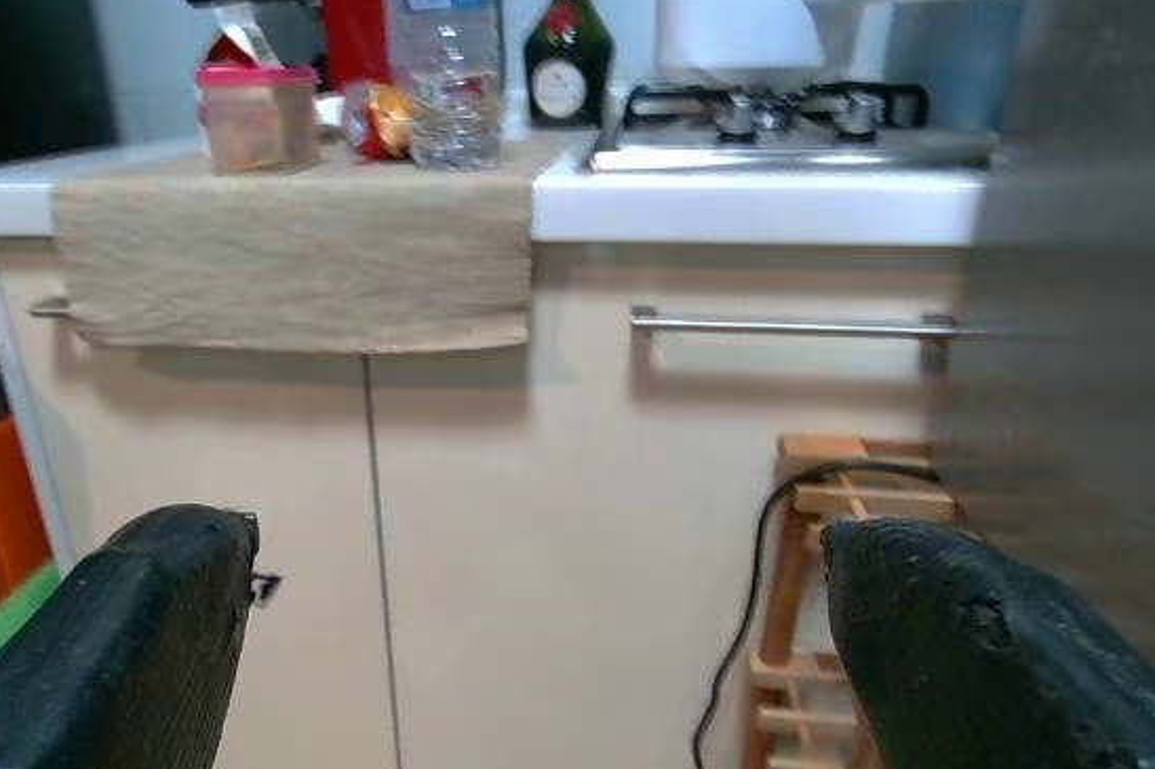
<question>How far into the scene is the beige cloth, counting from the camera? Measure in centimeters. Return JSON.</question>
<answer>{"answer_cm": 55.7}</answer>
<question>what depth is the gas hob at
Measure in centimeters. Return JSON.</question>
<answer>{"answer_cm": 58.8}</answer>
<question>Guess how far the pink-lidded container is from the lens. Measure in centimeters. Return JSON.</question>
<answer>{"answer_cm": 56.8}</answer>
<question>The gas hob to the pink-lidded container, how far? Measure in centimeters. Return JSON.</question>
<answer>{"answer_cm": 35.6}</answer>
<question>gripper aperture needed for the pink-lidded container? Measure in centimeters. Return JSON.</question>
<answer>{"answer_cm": 7.6}</answer>
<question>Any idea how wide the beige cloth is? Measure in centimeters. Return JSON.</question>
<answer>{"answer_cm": 11.4}</answer>
